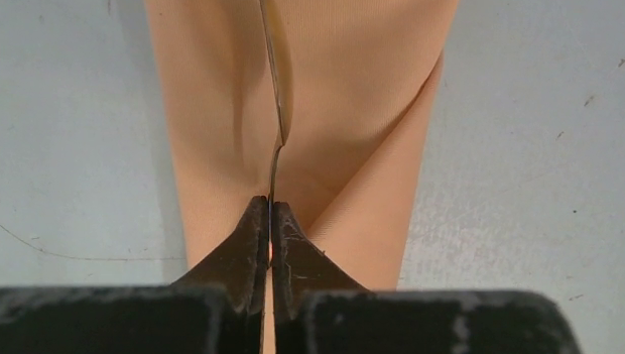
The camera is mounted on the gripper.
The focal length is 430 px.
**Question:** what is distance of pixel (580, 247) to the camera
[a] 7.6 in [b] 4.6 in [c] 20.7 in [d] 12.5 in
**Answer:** [a]

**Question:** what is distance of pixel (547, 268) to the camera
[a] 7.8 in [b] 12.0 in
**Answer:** [a]

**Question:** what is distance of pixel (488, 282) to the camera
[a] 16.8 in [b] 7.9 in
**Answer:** [b]

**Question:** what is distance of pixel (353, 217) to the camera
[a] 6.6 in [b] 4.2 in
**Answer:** [a]

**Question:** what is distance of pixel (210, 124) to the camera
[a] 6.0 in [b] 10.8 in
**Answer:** [a]

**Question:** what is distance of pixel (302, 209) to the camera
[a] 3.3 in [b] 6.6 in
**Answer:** [b]

